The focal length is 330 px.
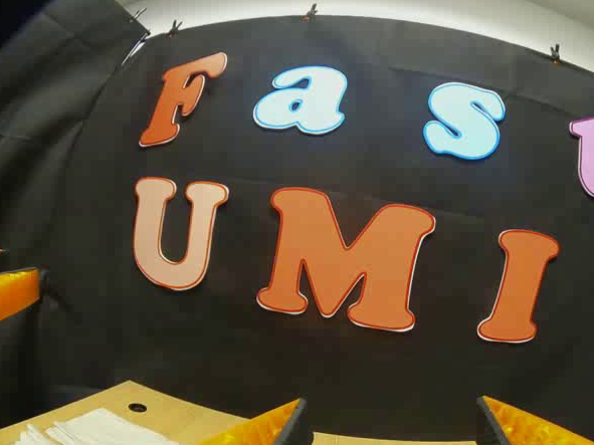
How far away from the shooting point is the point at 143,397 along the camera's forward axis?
2.415 feet

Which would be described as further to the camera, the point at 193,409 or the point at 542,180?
the point at 193,409

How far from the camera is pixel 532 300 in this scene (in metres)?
0.572

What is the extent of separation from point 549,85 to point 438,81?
13.06 inches

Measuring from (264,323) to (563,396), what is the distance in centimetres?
84.0

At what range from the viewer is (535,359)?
21.92 inches

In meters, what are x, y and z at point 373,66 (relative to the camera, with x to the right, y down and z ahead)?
(0.156, -0.447, 0.703)

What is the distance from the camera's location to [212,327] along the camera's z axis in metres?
0.731

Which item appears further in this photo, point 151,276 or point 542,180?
point 151,276

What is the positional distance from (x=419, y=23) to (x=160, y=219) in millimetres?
898

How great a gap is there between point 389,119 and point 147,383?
1.022 metres

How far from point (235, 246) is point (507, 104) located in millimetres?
759

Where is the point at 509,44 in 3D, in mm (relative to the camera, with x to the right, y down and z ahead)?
(532, -617, 640)

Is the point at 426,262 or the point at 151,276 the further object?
the point at 151,276

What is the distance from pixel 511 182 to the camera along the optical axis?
0.609 m

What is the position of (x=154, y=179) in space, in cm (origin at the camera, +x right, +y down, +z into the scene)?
(-39.0, -13.9, 80.1)

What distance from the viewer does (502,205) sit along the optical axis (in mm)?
609

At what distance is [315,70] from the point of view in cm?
73.1

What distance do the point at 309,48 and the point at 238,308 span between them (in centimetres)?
76.2

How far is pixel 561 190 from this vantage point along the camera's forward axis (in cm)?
57.9

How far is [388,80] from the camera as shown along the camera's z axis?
0.691 metres
